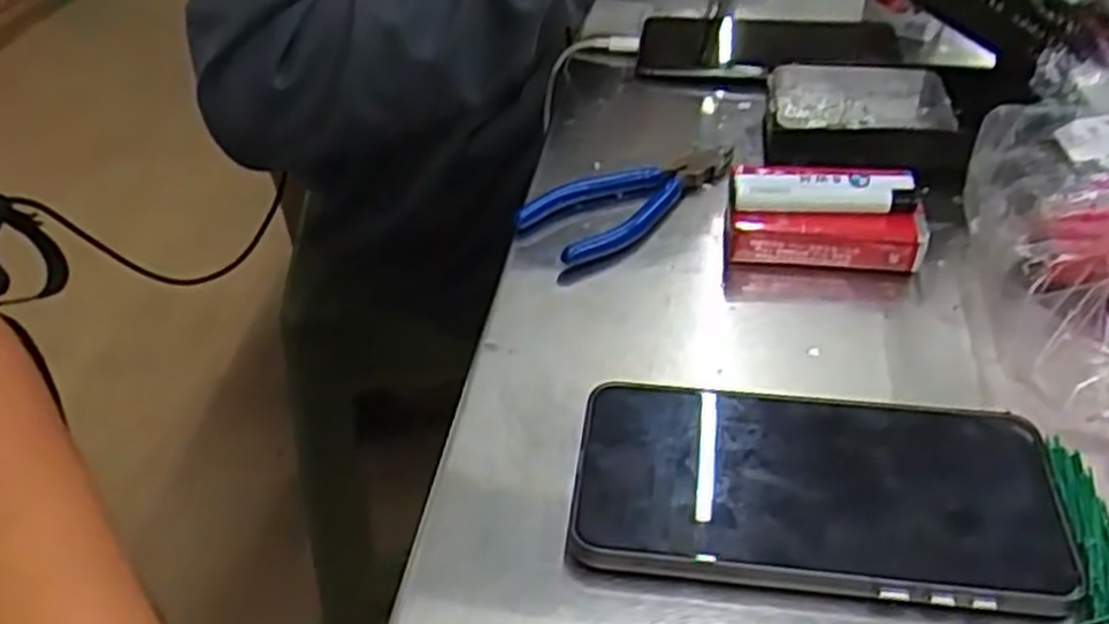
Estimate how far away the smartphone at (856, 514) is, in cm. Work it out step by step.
Edge pixels: (577, 469), (1068, 521)
Real span parallel to the image plane ≈ 17.2 cm
Apparent span = √((1068 - 577)² + (521 - 469)²) = 494 px
Focal length ≈ 910 px
Distance = focal length × real span / apparent span = 910 × 17.2 / 494 = 31.7 cm
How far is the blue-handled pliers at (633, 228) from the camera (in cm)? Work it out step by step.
Edge pixels: (516, 235), (731, 164)
Real span parallel to the image plane ≈ 11.4 cm
Apparent span = √((731 - 516)² + (235 - 164)²) = 226 px
Distance = focal length × real span / apparent span = 910 × 11.4 / 226 = 45.9 cm
